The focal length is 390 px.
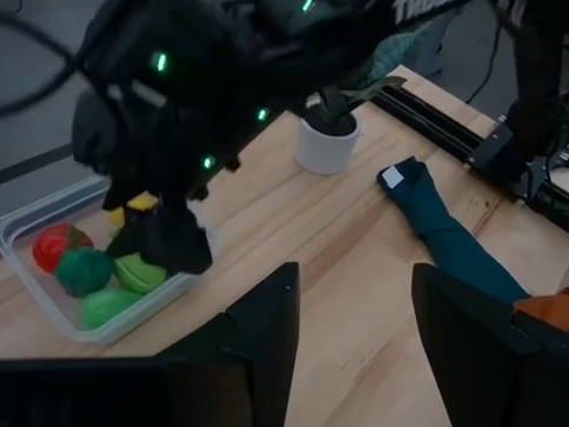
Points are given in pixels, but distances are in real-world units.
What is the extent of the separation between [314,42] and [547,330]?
0.240 m

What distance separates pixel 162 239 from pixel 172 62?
0.117 meters

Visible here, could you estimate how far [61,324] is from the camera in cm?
35.2

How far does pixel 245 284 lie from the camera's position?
0.473 m

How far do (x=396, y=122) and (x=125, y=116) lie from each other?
581mm

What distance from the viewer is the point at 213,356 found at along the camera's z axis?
0.059 m

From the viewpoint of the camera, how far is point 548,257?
0.563m

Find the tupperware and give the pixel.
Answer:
(24, 254)

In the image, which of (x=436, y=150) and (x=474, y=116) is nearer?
(x=436, y=150)

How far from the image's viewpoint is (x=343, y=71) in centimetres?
28.0

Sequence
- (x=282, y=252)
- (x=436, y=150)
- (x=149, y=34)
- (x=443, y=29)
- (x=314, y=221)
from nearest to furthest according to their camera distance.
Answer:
(x=149, y=34), (x=282, y=252), (x=314, y=221), (x=436, y=150), (x=443, y=29)

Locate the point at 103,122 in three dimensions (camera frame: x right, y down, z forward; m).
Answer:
(-0.118, -0.060, 0.264)

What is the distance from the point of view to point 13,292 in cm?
43.5

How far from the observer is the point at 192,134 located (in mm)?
289

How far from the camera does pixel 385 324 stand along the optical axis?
18.10 inches

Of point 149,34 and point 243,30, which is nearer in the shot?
point 149,34

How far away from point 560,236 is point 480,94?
8.276 ft

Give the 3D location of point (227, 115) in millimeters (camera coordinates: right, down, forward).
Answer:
(-41, -71, 285)
